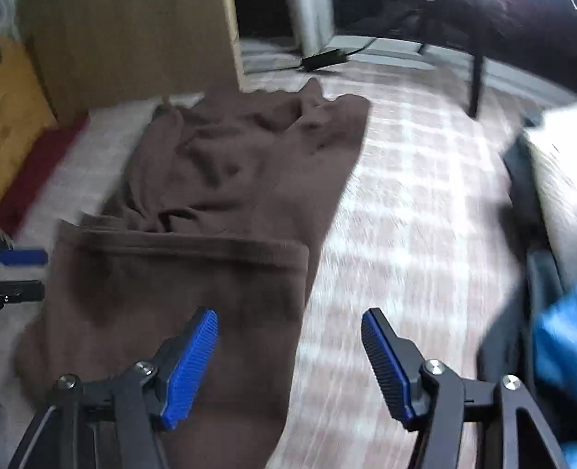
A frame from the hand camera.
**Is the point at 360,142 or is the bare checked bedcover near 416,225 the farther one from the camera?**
My answer is the point at 360,142.

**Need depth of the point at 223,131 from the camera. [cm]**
Looks like 28.0 centimeters.

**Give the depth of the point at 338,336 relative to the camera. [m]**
Somewhere near 0.178 meters.

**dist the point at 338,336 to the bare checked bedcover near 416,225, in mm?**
107 millimeters or so.

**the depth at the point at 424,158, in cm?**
Looks like 24.6 centimeters.

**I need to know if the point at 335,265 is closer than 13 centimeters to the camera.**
Nope.

